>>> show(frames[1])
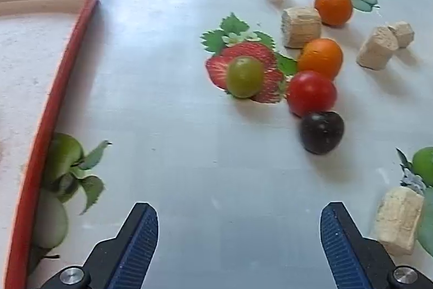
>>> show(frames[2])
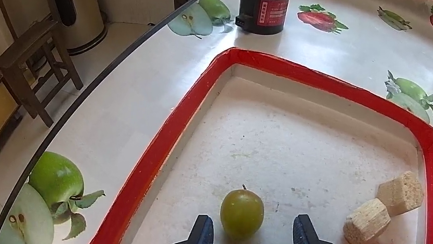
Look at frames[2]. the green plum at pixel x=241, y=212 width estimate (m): 0.028
